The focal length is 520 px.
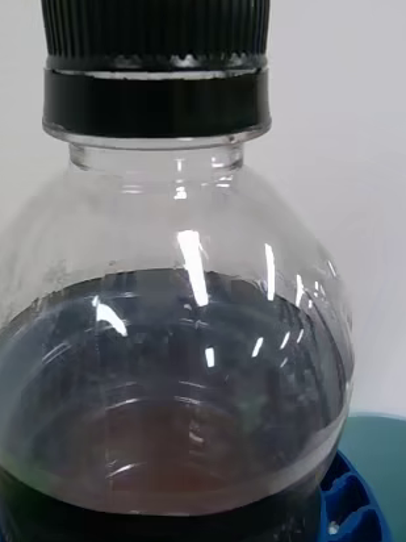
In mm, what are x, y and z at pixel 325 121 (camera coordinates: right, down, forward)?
(74, -91, 323)

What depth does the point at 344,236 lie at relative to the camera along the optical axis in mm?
356

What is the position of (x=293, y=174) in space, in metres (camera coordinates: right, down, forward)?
(0.055, -0.059, 0.323)

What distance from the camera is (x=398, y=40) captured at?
33.0 centimetres

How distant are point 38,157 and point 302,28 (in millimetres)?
170

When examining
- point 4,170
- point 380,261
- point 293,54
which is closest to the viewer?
point 4,170

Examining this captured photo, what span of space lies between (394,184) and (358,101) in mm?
66

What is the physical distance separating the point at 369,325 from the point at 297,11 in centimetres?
22.1

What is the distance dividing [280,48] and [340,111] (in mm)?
55

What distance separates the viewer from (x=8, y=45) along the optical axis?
0.823 ft

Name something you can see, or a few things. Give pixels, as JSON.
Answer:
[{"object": "bottle", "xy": [162, 384]}]

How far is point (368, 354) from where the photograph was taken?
40.2cm

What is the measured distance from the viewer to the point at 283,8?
0.988ft

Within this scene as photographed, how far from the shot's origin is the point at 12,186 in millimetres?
261

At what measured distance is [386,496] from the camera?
16.91 inches

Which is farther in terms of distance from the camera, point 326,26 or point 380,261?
point 380,261

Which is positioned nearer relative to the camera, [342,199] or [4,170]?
[4,170]

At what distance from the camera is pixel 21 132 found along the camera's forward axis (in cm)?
25.9
